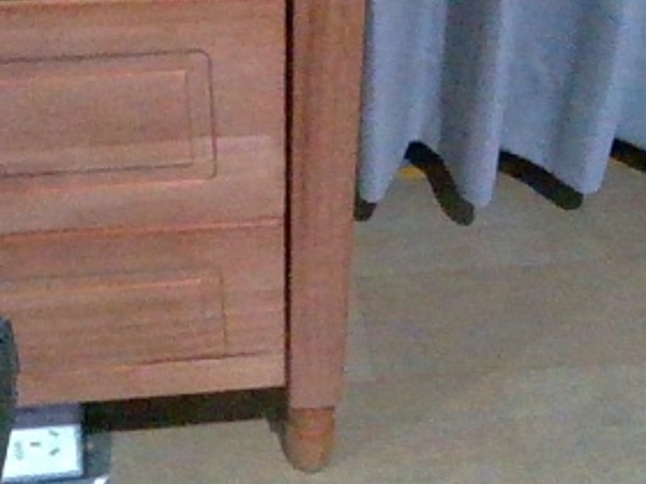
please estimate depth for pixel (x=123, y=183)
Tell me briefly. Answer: The camera is separated from pixel (x=123, y=183) by 0.510m.
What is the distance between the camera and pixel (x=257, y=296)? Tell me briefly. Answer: The z-distance from the camera to pixel (x=257, y=296) is 0.586m.
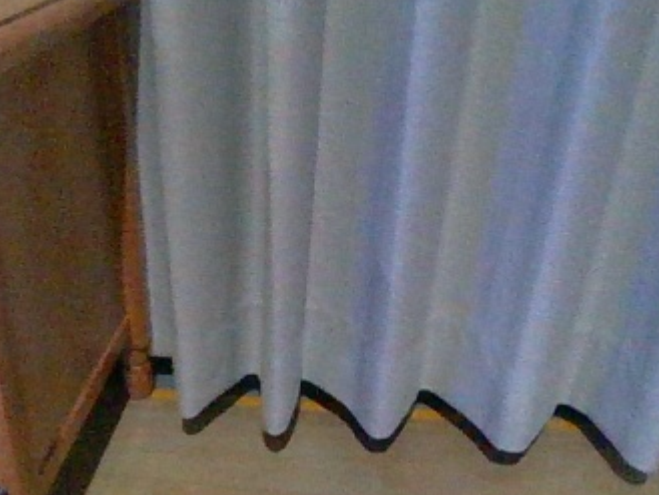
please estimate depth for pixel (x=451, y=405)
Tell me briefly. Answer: The camera is separated from pixel (x=451, y=405) by 1.019m.
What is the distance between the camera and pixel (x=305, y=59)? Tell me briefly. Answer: The z-distance from the camera to pixel (x=305, y=59) is 0.748m.
